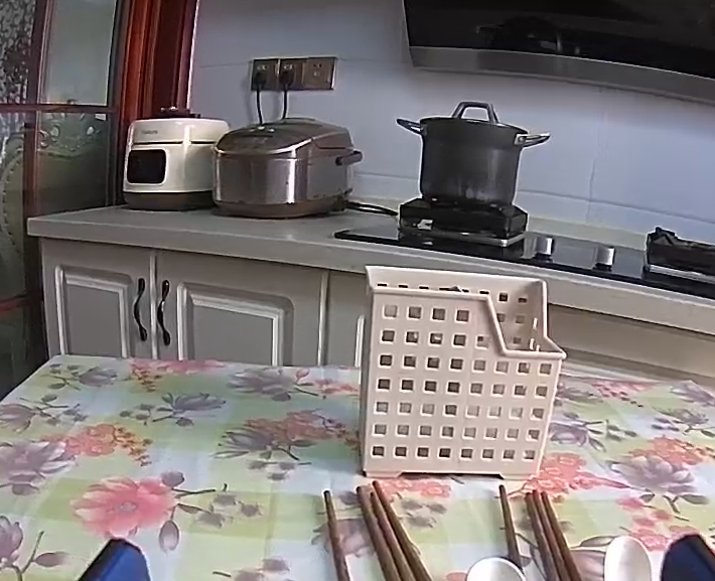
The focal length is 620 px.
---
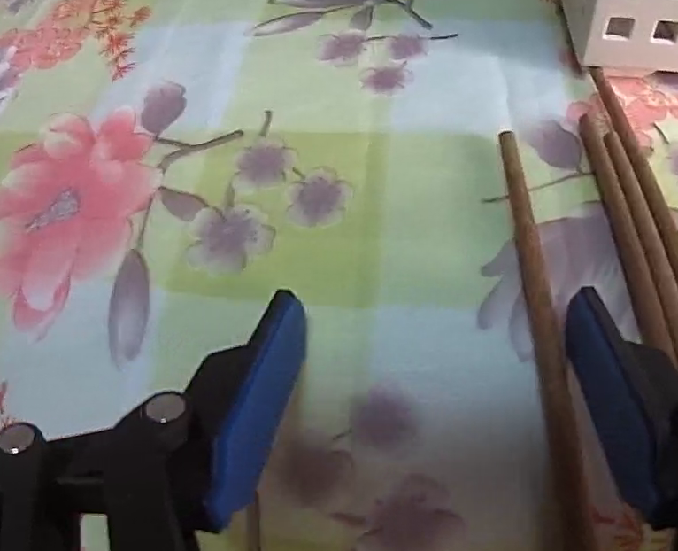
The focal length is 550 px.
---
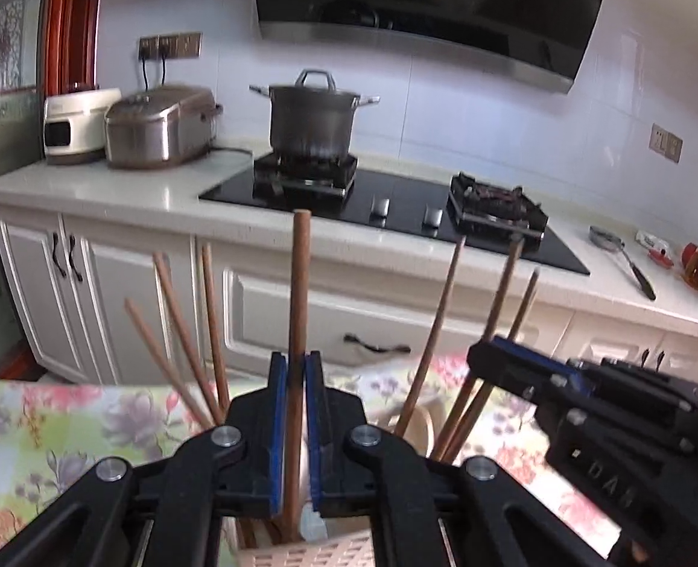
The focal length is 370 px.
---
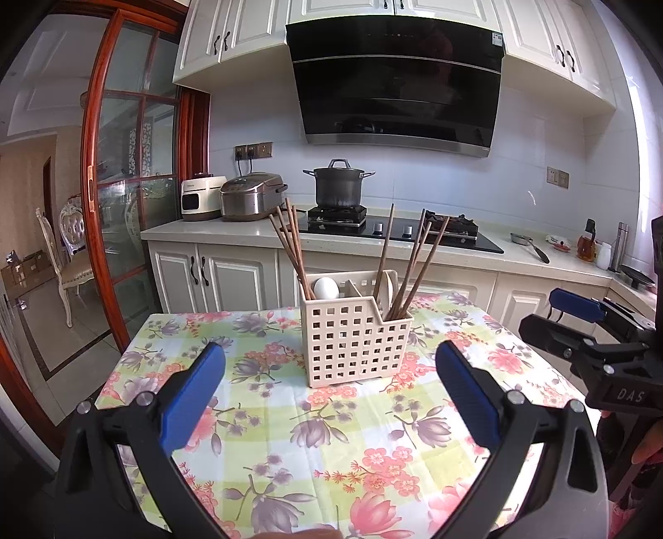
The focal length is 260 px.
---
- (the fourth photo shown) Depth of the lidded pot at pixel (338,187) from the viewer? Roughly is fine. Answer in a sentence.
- The distance from the camera to the lidded pot at pixel (338,187) comes out to 94 centimeters.
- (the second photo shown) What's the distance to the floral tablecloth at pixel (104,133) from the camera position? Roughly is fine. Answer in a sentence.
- Measured from the camera, the floral tablecloth at pixel (104,133) is 18 centimeters away.
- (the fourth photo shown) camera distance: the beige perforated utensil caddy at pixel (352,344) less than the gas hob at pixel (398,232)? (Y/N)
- Y.
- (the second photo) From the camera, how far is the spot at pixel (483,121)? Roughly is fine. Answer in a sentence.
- From where the picture was taken, the spot at pixel (483,121) is about 16 centimeters away.
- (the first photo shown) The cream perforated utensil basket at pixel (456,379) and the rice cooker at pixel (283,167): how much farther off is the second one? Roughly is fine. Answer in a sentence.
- The difference in camera distance, the rice cooker at pixel (283,167) minus the cream perforated utensil basket at pixel (456,379), is 84 centimeters.
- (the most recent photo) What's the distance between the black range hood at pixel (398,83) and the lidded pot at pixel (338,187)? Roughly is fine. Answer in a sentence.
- Taking depth into account, the black range hood at pixel (398,83) and the lidded pot at pixel (338,187) are 54 centimeters apart.
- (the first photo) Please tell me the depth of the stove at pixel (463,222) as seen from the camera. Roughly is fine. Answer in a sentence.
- The stove at pixel (463,222) appears at a camera distance of 113 centimeters.
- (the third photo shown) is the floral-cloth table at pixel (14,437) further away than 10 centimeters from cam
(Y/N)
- Y.
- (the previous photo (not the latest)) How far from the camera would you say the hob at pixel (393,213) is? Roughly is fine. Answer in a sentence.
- From the look of it, the hob at pixel (393,213) is 72 centimeters from the camera.
